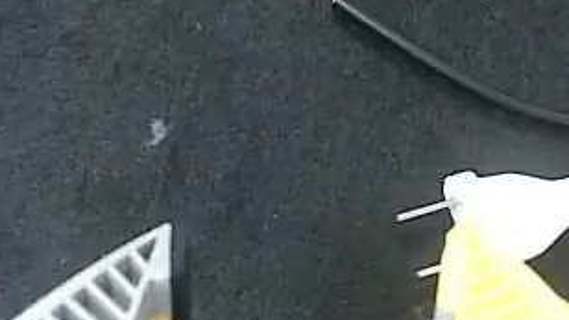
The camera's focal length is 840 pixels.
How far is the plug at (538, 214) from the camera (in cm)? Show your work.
Real size ~ 1.6 cm
Opposite edges: (538, 178), (540, 254)
Apparent size = sqrt((540 - 538)**2 + (254 - 178)**2) = 76 px
Distance from the camera = focal length * real size / apparent size = 840 * 1.6 / 76 = 17.7 cm
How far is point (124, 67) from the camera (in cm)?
19.8
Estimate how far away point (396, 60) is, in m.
0.199
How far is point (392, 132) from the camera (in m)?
0.194
